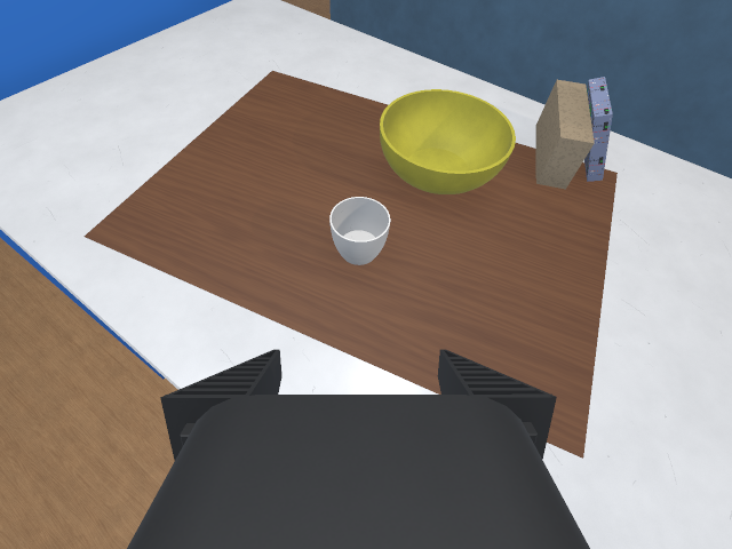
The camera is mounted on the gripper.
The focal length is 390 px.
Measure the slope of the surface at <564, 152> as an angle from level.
About 90°.
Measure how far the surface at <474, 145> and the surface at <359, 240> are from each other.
About 0.225 metres.
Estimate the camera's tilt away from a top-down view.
About 34°.
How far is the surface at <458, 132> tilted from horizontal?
About 50°.
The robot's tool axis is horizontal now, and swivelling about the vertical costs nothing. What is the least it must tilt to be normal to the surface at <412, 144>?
About 50°.
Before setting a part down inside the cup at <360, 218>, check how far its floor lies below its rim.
About 0.045 metres.
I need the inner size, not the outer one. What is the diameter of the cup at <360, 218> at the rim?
About 0.059 metres.
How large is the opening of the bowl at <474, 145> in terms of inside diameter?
About 0.156 metres.
